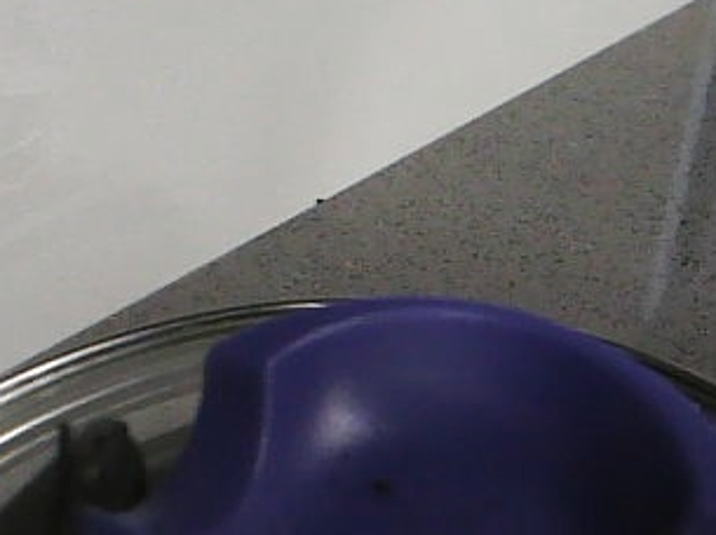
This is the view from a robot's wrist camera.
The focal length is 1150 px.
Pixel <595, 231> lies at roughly 0.49 m from the camera.
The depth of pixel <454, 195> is 0.51 m.
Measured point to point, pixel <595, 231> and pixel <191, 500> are 0.40 m apart.
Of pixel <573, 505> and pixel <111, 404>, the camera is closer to pixel <573, 505>.
